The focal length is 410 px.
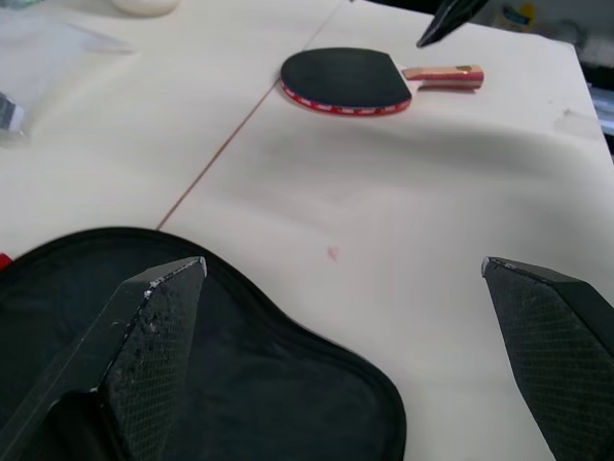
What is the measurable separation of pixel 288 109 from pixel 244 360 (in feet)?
0.966

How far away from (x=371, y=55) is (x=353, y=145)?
0.671 ft

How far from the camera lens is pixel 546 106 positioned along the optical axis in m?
0.521

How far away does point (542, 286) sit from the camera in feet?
0.256

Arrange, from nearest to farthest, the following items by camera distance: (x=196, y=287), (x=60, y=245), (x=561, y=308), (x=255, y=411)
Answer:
(x=561, y=308)
(x=196, y=287)
(x=255, y=411)
(x=60, y=245)

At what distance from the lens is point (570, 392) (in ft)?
0.224

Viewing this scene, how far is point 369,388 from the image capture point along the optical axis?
235 millimetres

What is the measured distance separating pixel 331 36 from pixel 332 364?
51.6 cm

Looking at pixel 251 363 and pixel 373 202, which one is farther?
pixel 373 202

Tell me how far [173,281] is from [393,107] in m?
0.424

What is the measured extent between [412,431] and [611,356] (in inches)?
7.56

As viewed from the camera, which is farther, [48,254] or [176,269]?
[48,254]

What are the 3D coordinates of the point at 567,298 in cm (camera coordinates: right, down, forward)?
(4.6, 1.2, 7.2)

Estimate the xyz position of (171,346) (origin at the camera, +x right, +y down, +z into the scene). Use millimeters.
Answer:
(-27, 23, 79)

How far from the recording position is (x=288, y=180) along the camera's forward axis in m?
0.361

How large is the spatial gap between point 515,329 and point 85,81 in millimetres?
504

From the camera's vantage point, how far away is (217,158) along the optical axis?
0.375 meters

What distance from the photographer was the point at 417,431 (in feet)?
0.744

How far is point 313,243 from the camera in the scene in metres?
0.313

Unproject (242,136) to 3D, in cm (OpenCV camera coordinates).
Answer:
(-6.4, -9.3, 40.3)

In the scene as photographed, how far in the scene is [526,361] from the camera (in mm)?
83

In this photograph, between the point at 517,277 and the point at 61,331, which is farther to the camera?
the point at 61,331

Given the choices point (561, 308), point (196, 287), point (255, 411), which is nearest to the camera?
point (561, 308)
